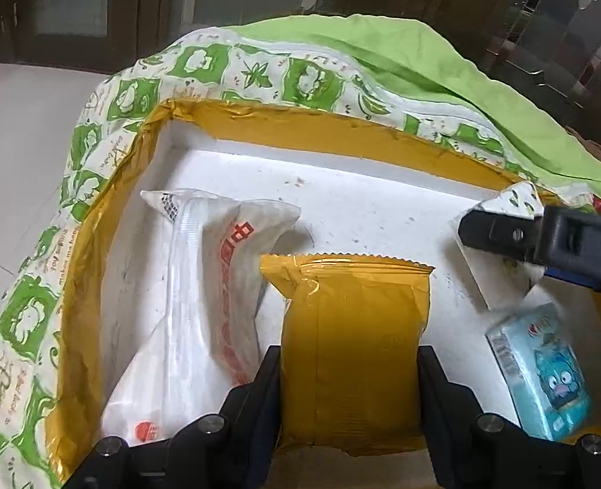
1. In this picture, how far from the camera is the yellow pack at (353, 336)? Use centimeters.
about 11 centimeters
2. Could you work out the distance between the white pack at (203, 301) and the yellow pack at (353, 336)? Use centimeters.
about 5 centimeters
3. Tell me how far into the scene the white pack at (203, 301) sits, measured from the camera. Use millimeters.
about 112 millimeters
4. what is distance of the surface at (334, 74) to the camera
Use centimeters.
about 24 centimeters
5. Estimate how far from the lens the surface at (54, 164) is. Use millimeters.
about 802 millimeters
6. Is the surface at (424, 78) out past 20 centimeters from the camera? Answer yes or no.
yes
